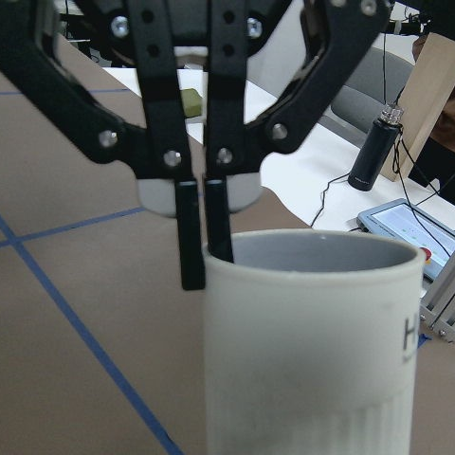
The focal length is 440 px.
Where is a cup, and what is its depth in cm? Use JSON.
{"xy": [312, 315], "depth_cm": 13.7}
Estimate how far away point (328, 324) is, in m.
0.137
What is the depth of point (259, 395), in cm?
14.5
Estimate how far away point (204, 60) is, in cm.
14.8
